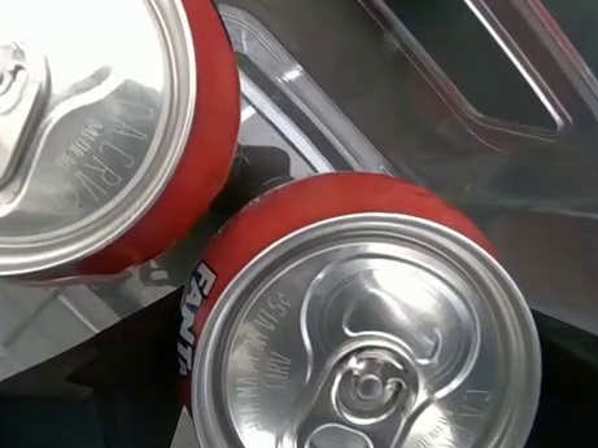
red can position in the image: (x=362, y=328)
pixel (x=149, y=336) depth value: 7 centimetres.
